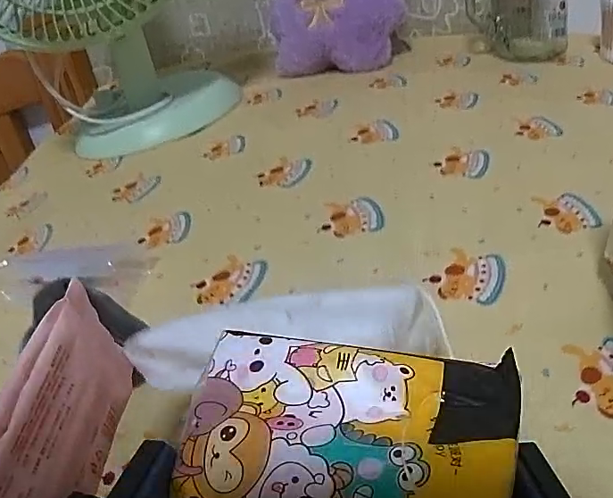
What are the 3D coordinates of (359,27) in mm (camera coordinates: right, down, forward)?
(48, -218, 506)

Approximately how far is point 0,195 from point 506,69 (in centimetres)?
49.5

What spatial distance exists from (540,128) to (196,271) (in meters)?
0.257

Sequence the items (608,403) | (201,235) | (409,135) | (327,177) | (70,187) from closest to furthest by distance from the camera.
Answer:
(608,403)
(201,235)
(327,177)
(409,135)
(70,187)

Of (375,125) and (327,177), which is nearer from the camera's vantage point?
(327,177)

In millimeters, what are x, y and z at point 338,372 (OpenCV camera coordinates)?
(7, 28, 121)

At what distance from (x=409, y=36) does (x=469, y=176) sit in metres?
0.358

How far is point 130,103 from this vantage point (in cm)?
50.7

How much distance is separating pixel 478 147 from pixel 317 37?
24.2 centimetres

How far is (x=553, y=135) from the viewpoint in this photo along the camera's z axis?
35.2 cm

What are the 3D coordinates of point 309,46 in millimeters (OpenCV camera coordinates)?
(1, -203, 528)

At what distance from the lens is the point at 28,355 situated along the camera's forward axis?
12.7 cm

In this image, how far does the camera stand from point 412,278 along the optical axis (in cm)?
25.4

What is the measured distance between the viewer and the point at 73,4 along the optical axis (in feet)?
1.190

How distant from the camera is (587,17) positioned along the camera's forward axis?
55.7 centimetres

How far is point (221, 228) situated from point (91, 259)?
0.079 meters

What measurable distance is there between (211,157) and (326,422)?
33.5 centimetres

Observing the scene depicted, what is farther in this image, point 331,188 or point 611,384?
point 331,188

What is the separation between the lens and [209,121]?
0.487 m

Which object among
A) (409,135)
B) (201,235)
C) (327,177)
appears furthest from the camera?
(409,135)

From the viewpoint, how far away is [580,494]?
0.148 meters

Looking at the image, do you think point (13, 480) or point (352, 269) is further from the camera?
point (352, 269)

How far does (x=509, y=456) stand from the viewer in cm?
9.5
